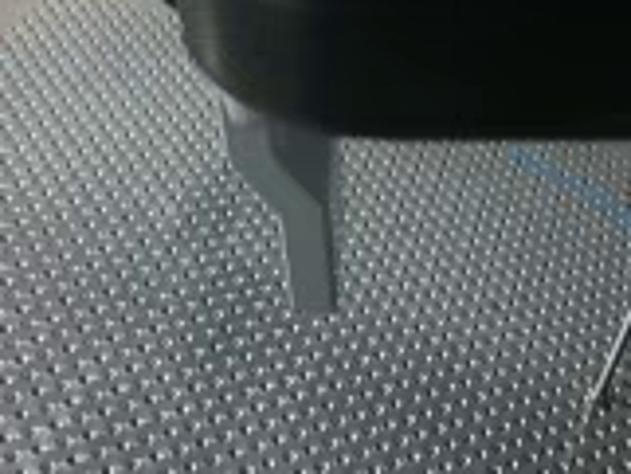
I'm trying to figure out if the spot at pixel column 613, row 248 or the slim post at column 625, row 334 is closer to the camera. Which?
slim post at column 625, row 334
I'm trying to figure out if the spot at pixel column 107, row 225 or the spot at pixel column 131, row 52 is closer to the camera. Which?
spot at pixel column 107, row 225
I'm trying to figure out if the spot at pixel column 76, row 276 or the spot at pixel column 158, row 56 is closer to the camera. Which?
spot at pixel column 76, row 276
camera to the spot at pixel column 484, row 409 distance pls
I need it in meters.
0.766
distance the spot at pixel column 158, row 56 and the slim post at column 625, row 334
I need it in meters.
0.493
What's the range from the camera to the spot at pixel column 464, row 405 in meters?
0.765
Between the spot at pixel column 613, row 248 and the spot at pixel column 484, row 409, what's the distance in meters?
0.242
how far is it the spot at pixel column 464, row 405 to the spot at pixel column 107, row 225
I need it in meters.
0.281
